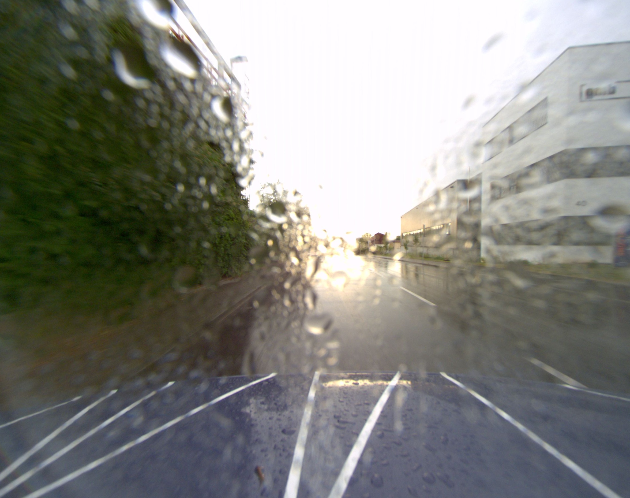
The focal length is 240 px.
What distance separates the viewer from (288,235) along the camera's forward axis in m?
30.3

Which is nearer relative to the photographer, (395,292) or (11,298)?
(11,298)

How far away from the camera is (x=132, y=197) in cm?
419

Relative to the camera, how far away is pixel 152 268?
252 inches

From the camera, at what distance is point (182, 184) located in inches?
199

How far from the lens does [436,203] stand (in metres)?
33.6

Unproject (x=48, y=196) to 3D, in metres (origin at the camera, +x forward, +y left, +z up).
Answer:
(3.91, 4.21, 0.83)

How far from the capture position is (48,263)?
11.0 feet

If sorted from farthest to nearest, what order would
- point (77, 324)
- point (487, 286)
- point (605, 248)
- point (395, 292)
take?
point (487, 286), point (605, 248), point (395, 292), point (77, 324)

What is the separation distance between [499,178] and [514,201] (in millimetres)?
2965

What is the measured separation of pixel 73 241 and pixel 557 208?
2061 centimetres

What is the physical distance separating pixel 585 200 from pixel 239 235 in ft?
60.1

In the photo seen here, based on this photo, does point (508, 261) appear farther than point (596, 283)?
Yes

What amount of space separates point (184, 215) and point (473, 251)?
26.1 metres

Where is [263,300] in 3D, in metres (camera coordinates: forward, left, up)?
(7.97, 1.67, -1.68)

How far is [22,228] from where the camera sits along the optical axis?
10.9 ft

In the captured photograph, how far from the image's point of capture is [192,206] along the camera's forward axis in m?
5.16

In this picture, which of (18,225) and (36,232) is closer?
(18,225)

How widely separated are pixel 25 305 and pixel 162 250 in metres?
2.63

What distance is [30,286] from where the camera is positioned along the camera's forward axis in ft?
10.9

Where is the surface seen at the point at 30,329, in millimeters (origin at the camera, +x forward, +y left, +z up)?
(3399, 3904, -1100)

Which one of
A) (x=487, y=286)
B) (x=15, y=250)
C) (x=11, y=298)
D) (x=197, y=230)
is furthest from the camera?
(x=487, y=286)

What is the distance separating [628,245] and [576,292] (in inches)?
163
